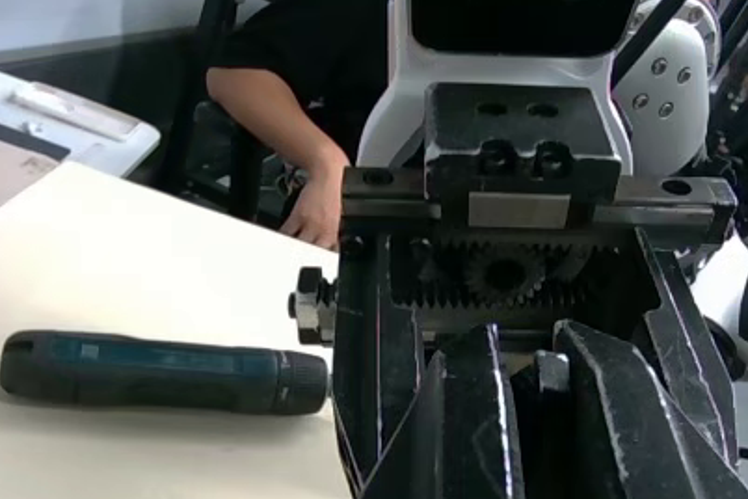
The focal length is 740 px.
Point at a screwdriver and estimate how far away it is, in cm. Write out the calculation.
Pixel: (53, 367)
Edge pixels: (161, 405), (165, 342)
Apparent size = √((165 - 161)² + (405 - 342)²) = 63 px
Physical size ≈ 3.4 cm
Depth = focal length × physical size / apparent size = 740 × 3.4 / 63 = 39.9 cm
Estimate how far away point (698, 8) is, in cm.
19.1
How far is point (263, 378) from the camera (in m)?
0.420
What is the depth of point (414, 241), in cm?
13.9
